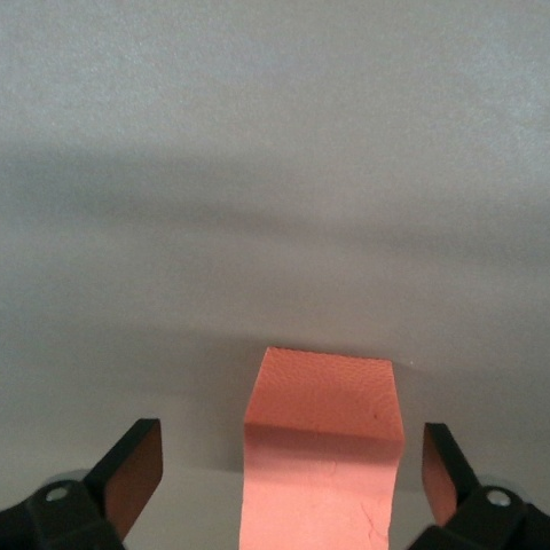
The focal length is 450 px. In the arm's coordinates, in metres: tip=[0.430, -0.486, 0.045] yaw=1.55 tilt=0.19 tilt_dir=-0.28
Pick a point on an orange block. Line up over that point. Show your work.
Orange block: pixel (320, 449)
Where the gripper would land: (293, 447)
Error right in the image: about 0.010 m
Error up in the image: about 0.005 m
Image right, in the arm's axes = (cos(yaw), sin(yaw)) = (cos(1.55), sin(1.55)) = (0.021, 1.000)
Image up, in the arm's axes = (-sin(yaw), cos(yaw)) = (-1.000, 0.021)
Move = error right * image right + error up * image up = 0.010 * (0.021, 1.000) + 0.005 * (-1.000, 0.021) = (-0.005, 0.010) m
Target = tip + move = (0.430, -0.486) + (-0.005, 0.010) = (0.425, -0.476) m
Distance to move = sqrt((-0.005)^2 + 0.010^2) = 0.011 m
Already lined up (within 0.02 m)? 0.011 < 0.02, so yes
